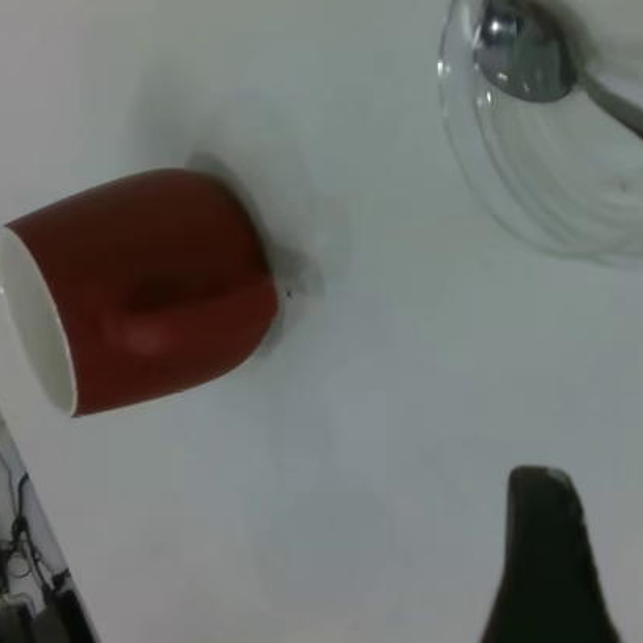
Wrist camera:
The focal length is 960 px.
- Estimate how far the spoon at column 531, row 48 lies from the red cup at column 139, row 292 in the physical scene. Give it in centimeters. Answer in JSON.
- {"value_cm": 18.7}
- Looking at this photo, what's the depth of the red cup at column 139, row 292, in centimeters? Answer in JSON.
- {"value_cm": 35.8}
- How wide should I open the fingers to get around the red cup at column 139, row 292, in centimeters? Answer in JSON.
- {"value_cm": 11.2}
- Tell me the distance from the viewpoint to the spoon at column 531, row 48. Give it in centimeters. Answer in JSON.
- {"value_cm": 23.5}
